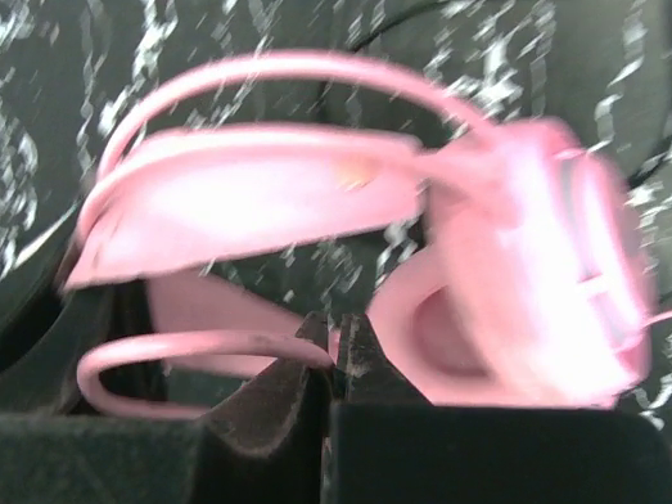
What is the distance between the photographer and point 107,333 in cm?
16.7

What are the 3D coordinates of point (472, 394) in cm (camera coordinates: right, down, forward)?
(5.9, 6.2, 23.9)

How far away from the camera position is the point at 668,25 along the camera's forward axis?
0.260 metres

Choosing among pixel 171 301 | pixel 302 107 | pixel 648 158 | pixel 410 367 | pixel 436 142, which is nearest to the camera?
pixel 171 301

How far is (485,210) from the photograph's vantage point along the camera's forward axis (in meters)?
0.162

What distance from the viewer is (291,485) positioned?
0.052 meters

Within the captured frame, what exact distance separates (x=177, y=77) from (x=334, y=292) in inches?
6.97

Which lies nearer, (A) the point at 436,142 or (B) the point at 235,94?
(A) the point at 436,142

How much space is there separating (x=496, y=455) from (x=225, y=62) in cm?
35.5

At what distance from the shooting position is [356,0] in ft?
1.013

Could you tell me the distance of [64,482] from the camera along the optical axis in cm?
3.2

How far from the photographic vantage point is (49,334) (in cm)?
16.2

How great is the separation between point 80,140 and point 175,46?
0.116m

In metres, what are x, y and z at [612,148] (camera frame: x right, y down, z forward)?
(0.149, -0.056, 0.292)

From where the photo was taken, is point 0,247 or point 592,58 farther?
point 0,247

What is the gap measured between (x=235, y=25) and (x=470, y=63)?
0.472 feet

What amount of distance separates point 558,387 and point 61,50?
1.267ft

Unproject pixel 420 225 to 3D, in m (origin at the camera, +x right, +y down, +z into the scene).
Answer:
(0.054, -0.017, 0.351)

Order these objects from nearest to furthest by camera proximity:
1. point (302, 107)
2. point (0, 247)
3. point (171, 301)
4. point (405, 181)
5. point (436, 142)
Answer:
point (405, 181) < point (171, 301) < point (436, 142) < point (302, 107) < point (0, 247)

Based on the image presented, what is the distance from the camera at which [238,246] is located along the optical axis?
0.534 feet

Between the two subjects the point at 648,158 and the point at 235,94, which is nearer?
the point at 648,158

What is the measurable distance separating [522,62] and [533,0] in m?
0.030

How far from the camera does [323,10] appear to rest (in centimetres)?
31.8
